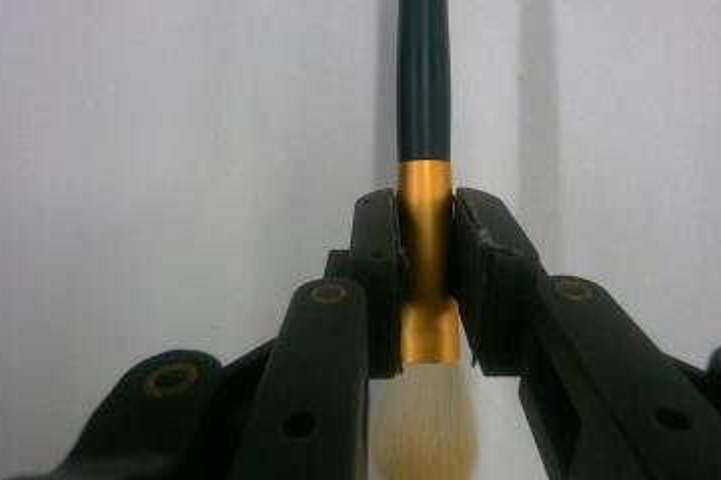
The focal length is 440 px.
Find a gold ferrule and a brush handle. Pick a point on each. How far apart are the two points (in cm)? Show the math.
Gold ferrule: pixel (427, 309), depth ~ 9.5 cm
Brush handle: pixel (431, 127), depth ~ 9.5 cm
Offset across the image ~ 4.0 cm
Depth offset = 9.5 - 9.5 = 0.0 cm
Straight-line distance = sqrt(offset across the image**2 + depth offset**2) = sqrt(4.0**2 + 0.0**2) = 4.0 cm
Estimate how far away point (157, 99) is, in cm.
17.7
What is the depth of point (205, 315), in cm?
17.3
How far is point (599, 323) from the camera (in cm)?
6.6
